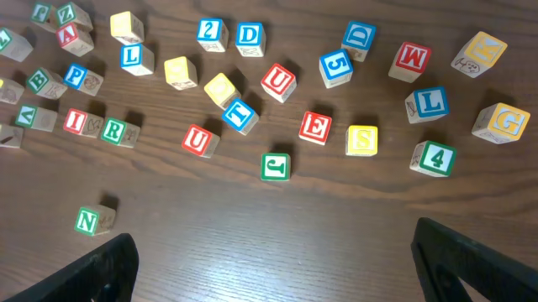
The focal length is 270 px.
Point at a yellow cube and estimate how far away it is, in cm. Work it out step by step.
Pixel: (361, 134)
Edges: (346, 140), (377, 140)
Apparent size = 377 − 346 = 31 px
Real size ≈ 3.2 cm
Distance = focal length × real size / apparent size = 270 × 3.2 / 31 = 27.9 cm
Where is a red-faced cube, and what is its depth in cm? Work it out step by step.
Pixel: (316, 122)
Edges: (311, 141), (319, 114)
Apparent size = √((319 − 311)² + (141 − 114)²) = 28 px
Real size ≈ 3.1 cm
Distance = focal length × real size / apparent size = 270 × 3.1 / 28 = 29.9 cm
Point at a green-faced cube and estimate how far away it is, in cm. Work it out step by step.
Pixel: (275, 160)
Edges: (261, 166), (290, 166)
Apparent size = 290 − 261 = 29 px
Real size ≈ 3.2 cm
Distance = focal length × real size / apparent size = 270 × 3.2 / 29 = 29.8 cm
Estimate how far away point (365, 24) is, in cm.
30.4
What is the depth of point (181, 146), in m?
0.360
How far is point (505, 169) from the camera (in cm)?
29.1
